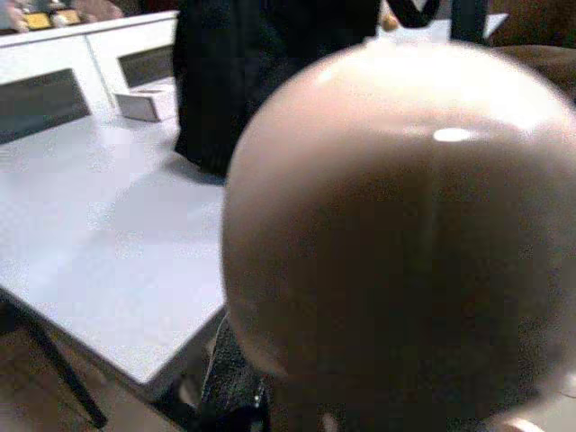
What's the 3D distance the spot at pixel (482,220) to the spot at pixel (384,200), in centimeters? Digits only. 1.6
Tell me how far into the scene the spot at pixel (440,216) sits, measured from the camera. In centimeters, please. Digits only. 6.1
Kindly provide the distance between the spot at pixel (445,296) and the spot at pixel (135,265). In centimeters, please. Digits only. 28.0
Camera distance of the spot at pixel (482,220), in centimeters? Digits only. 6.1
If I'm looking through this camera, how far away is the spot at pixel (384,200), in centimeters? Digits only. 6.3
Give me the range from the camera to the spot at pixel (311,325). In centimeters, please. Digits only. 7.4
